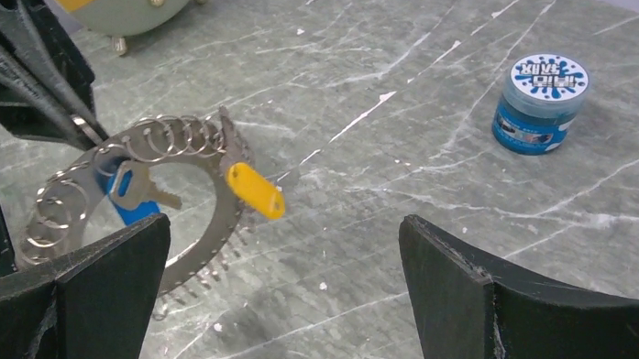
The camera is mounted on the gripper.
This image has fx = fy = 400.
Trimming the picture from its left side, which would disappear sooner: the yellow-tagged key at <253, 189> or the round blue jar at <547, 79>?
the yellow-tagged key
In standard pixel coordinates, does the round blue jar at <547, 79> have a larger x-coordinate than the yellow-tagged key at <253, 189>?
yes
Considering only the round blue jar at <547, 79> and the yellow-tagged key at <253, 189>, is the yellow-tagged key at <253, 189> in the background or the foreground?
the foreground
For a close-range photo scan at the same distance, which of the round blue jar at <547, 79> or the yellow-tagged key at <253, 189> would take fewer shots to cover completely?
the yellow-tagged key
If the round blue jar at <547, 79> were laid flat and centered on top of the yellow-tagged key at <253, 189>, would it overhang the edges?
yes
